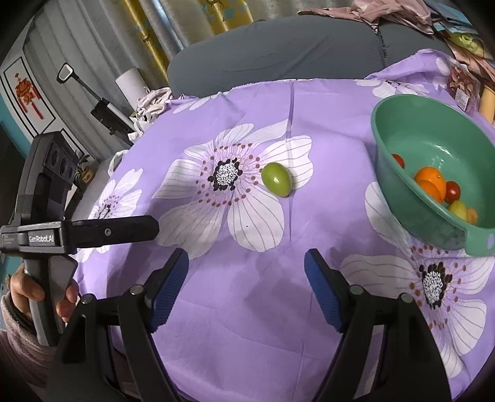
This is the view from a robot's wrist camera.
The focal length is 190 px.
> For someone standing across from the camera and looking straight back at it, is the yellow-green fruit near 277,179 to the left or right of the white roll?
a) right
b) left
b) left
> To set a block down between the white roll and the yellow-green fruit near 277,179 in the image, which side of the white roll should it go on, left or right?
a) left
b) right
b) right
> A laser rangefinder at the camera fires one pulse that strikes both the yellow-green fruit near 277,179 and the white roll. Does the reflection off the yellow-green fruit near 277,179 come back later?
a) yes
b) no
b) no
> Cropping away the lower part of the picture bit by bit, which of the yellow-green fruit near 277,179 or the white roll is the last to remain?
a) the white roll
b) the yellow-green fruit
a) the white roll
